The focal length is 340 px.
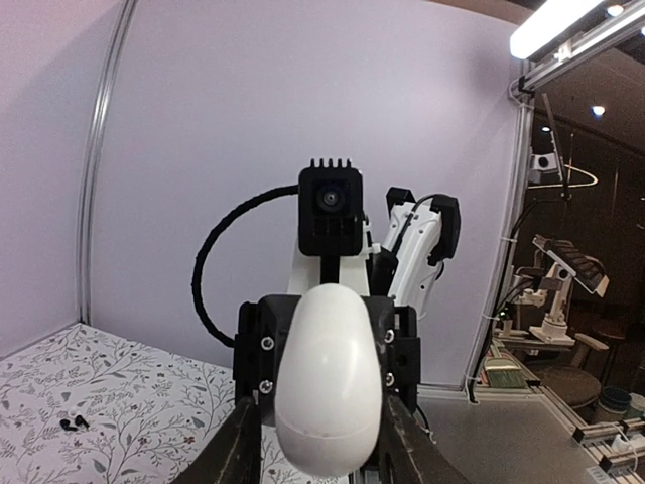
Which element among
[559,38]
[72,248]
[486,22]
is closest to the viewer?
[559,38]

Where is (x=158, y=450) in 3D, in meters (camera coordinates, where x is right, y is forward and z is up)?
(-0.241, 0.410, -0.319)

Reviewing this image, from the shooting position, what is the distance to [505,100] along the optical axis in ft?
2.209

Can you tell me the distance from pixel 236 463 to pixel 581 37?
682 millimetres

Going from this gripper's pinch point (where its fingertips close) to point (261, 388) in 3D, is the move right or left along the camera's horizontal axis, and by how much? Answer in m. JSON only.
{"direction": "left", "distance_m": 0.029}

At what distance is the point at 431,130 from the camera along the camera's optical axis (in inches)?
27.32

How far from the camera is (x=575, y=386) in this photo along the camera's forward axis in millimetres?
1349

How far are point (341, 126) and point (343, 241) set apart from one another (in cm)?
57.5

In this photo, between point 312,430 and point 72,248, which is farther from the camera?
point 72,248

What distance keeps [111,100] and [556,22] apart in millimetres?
991

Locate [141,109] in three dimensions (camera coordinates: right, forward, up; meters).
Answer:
(-0.439, 0.732, 0.315)

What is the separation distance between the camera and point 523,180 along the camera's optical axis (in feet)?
2.205

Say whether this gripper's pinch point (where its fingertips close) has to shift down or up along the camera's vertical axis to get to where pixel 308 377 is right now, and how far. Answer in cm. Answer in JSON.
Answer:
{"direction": "up", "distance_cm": 2.2}

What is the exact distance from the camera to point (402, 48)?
67.9 centimetres

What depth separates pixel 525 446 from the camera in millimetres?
508

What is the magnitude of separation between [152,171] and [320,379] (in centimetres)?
80.6

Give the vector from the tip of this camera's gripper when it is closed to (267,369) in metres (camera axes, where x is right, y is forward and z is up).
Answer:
(-0.026, 0.065, -0.013)

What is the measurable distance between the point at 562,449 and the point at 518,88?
776 millimetres

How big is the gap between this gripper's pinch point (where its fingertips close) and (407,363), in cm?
8.9

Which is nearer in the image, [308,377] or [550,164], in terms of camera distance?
[308,377]

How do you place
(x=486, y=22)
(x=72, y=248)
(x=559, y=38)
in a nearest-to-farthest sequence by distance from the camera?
(x=559, y=38) < (x=486, y=22) < (x=72, y=248)

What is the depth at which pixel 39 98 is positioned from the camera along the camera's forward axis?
1.721 ft

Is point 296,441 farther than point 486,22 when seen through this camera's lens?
No

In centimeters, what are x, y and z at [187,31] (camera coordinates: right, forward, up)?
(-32.6, 70.5, 50.8)

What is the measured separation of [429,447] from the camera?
0.065 m

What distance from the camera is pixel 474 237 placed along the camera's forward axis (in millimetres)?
710

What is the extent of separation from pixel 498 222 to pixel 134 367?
85.2 cm
